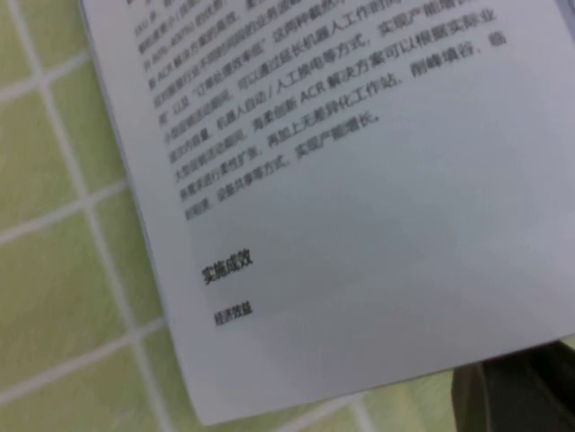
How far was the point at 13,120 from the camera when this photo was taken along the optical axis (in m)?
0.194

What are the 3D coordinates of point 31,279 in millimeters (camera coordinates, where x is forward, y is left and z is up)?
(179, 82, -18)

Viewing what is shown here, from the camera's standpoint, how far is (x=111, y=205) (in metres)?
0.188

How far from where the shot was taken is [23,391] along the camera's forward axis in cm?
16.9

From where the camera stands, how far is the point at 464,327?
0.107 metres

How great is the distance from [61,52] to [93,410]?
128 millimetres

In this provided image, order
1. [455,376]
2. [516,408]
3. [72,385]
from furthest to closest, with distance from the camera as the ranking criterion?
[72,385], [455,376], [516,408]

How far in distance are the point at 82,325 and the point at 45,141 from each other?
67 millimetres

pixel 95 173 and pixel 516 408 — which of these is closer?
pixel 516 408

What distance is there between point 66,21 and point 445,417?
194mm

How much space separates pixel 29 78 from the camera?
7.82 inches

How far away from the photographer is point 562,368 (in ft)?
0.293

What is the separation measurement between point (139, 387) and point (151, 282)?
0.110 ft

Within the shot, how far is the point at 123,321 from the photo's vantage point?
0.581 ft

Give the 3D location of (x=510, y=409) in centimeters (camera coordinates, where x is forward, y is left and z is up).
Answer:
(7.7, -3.2, -2.6)

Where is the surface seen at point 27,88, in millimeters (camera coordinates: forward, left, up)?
(198, 93, 49)

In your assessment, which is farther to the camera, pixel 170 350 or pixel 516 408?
pixel 170 350

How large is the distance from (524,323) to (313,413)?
3.44 inches

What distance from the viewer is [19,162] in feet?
0.622

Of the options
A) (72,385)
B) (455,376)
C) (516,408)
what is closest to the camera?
(516,408)

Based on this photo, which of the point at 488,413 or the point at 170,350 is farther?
the point at 170,350

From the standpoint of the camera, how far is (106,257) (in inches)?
7.18

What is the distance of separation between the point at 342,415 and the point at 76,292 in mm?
95
